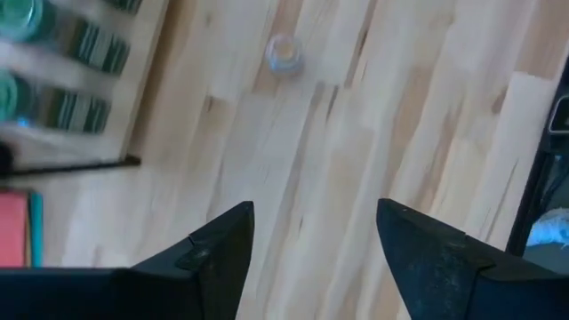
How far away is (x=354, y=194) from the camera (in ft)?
1.172

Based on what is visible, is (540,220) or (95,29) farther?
(540,220)

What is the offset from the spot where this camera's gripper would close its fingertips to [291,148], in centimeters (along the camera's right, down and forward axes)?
(-0.4, -3.6, 25.2)

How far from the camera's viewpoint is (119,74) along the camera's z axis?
327 mm

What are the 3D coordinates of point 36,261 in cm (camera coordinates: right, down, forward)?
(-33.9, 13.5, 38.7)

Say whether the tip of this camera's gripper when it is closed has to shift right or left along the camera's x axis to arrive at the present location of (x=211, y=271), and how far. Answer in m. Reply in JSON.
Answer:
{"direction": "left", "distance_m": 0.027}

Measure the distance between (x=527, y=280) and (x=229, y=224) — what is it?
0.217ft

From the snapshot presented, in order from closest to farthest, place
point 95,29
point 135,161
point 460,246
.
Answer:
point 460,246 < point 95,29 < point 135,161

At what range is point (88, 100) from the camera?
29.4cm

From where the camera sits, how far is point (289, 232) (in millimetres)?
364

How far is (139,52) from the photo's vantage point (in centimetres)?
32.7

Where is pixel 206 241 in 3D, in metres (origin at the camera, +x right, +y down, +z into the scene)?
(-0.020, 0.020, 0.071)

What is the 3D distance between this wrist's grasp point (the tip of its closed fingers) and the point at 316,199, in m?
0.254

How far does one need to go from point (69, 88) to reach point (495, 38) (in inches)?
18.46

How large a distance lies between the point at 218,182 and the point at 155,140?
100 millimetres

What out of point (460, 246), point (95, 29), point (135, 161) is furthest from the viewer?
point (135, 161)

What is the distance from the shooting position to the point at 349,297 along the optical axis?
1.183ft

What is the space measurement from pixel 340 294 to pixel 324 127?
211 mm

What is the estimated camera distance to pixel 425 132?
349 millimetres

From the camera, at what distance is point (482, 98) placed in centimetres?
34.4

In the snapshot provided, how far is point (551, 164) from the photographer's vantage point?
337mm

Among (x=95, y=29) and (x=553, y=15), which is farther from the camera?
(x=553, y=15)

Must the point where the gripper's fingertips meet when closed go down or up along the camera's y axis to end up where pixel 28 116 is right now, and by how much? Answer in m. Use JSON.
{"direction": "up", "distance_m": 0.058}

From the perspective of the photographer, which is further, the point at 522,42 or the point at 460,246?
the point at 522,42

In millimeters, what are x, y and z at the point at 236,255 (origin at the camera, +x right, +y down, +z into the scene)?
(-14, 27, 82)

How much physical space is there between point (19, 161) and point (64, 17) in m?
0.258

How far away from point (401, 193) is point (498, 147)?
0.128 meters
